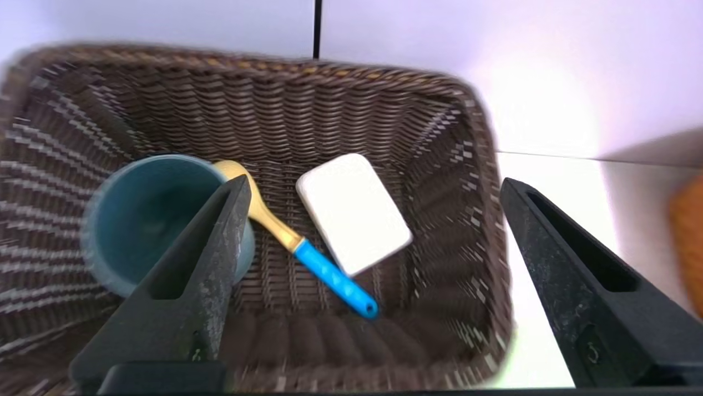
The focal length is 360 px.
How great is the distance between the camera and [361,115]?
0.888 feet

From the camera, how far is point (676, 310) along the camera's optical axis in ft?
0.236

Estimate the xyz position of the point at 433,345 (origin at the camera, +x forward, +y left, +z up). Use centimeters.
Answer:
(21.9, -5.0, -9.1)

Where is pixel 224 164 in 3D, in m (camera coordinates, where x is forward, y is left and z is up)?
(0.303, 0.108, 0.028)

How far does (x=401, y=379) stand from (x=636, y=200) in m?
0.325

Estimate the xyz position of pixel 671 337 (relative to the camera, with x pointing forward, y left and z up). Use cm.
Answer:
(6.6, -6.0, -2.6)

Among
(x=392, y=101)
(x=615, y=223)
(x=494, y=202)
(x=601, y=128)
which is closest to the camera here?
(x=494, y=202)

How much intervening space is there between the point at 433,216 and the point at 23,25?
0.989 feet

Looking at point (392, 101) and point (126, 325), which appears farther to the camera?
point (392, 101)

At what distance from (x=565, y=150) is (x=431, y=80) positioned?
18.8 centimetres

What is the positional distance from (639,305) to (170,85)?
27.1 cm

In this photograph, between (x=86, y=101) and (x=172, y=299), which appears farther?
(x=86, y=101)

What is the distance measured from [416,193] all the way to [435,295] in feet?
0.291

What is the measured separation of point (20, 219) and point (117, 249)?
7.0cm

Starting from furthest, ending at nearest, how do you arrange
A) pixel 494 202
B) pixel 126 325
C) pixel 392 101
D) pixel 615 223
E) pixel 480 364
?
pixel 615 223, pixel 392 101, pixel 494 202, pixel 480 364, pixel 126 325

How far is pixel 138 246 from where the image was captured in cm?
21.2

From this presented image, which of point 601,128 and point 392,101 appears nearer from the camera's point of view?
point 392,101

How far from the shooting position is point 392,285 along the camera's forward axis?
29.5cm

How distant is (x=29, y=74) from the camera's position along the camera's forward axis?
0.694 feet

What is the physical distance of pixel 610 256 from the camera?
0.086m

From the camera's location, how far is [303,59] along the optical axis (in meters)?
0.242

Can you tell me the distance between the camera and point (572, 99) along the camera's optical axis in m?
0.273

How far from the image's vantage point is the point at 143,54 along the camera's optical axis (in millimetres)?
228
